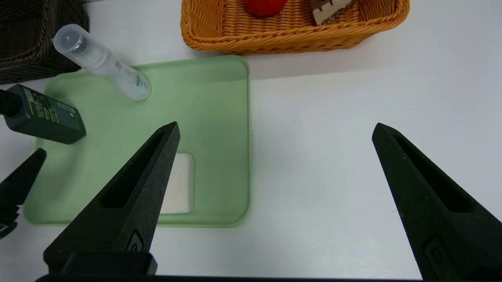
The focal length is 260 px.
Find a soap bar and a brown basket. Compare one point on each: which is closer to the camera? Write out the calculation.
Soap bar: at (178, 197), depth ~ 35.7 cm
Brown basket: at (220, 28), depth ~ 43.3 cm
Compare the depths: 35.7 < 43.3
Answer: soap bar
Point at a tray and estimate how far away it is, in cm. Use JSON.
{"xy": [199, 98], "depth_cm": 41.9}
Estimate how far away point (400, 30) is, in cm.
39.4
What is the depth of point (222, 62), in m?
0.426
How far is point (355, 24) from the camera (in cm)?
31.4
